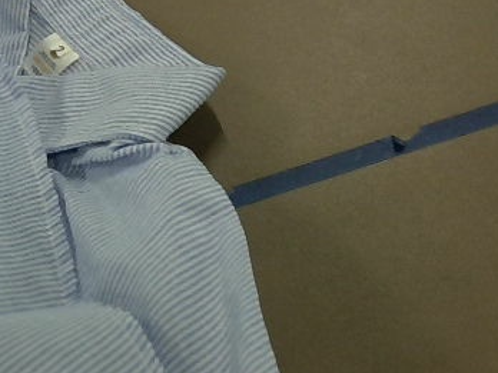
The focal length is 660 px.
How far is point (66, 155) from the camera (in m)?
0.277
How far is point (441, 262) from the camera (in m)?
0.241
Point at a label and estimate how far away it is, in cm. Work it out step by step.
Position in the image: (53, 55)
Edge pixels: (32, 73), (67, 43)
Size in pixels = √((67 - 32)² + (73 - 43)²) = 46 px
Actual size ≈ 2.2 cm
Depth = focal length · actual size / size in pixels = 660 · 2.2 / 46 = 31.6 cm
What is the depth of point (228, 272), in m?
0.219
